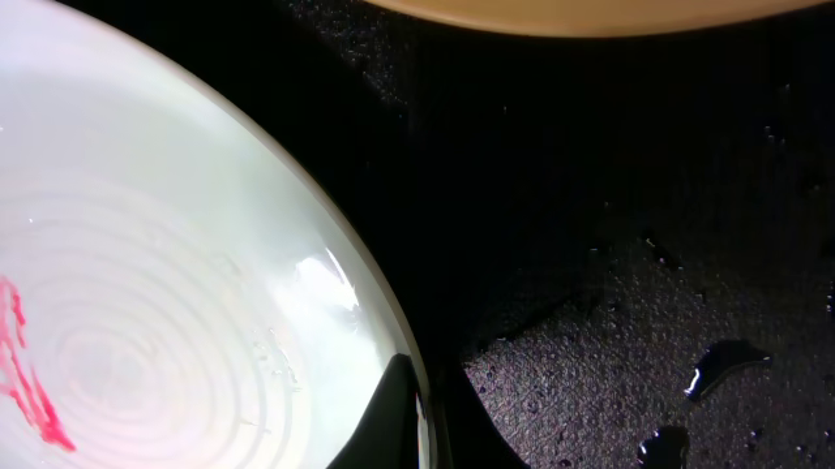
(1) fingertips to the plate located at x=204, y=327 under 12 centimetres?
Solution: yes
